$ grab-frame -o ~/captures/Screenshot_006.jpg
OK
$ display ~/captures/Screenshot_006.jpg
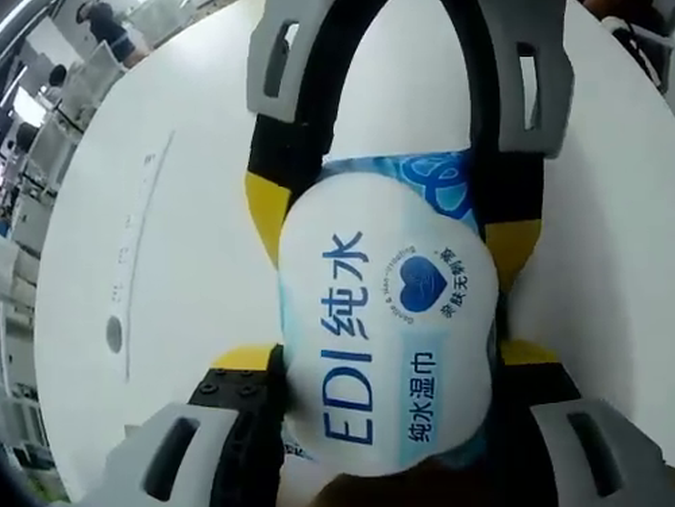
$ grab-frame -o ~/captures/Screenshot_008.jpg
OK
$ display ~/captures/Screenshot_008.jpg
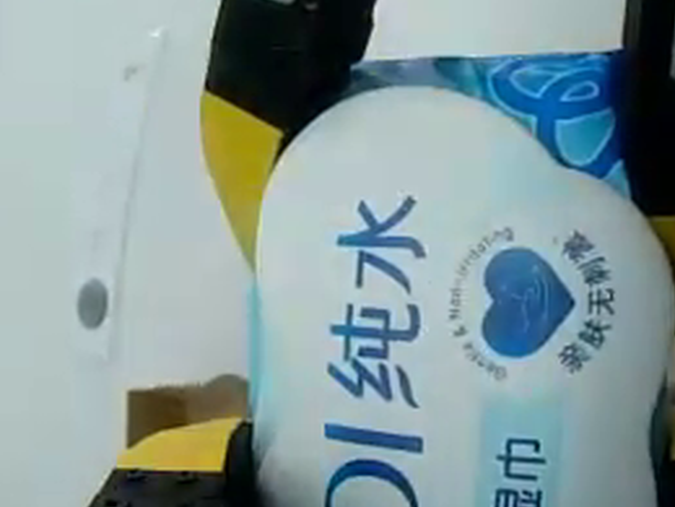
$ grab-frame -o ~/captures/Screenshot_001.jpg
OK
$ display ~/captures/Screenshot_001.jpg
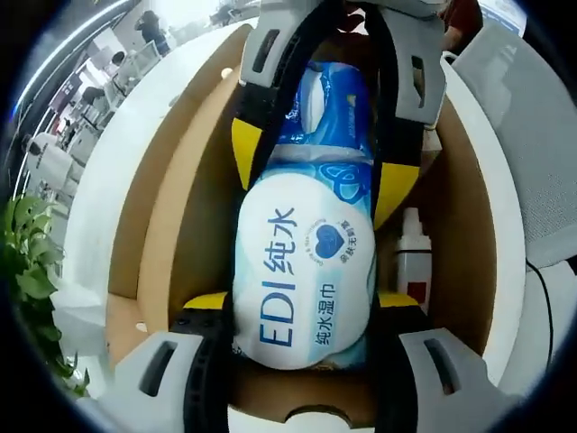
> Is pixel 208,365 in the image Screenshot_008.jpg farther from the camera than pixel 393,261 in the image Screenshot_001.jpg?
Yes.
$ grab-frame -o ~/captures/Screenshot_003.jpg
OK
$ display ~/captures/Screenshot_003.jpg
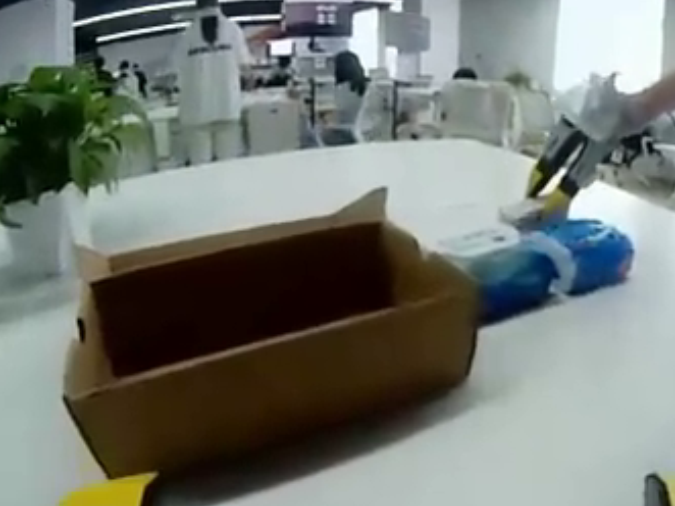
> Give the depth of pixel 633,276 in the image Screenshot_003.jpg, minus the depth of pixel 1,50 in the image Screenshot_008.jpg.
-169 mm.
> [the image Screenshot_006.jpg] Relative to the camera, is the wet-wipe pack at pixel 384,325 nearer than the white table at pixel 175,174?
Yes.
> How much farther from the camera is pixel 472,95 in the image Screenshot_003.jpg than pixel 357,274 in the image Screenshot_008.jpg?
2876 mm.
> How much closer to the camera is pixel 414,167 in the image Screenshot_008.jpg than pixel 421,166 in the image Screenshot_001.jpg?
26 mm.
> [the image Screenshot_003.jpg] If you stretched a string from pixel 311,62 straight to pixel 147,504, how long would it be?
Around 3801 mm.
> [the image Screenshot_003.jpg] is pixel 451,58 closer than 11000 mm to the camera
Yes.
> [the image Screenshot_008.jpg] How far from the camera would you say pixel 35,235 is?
Around 480 mm.
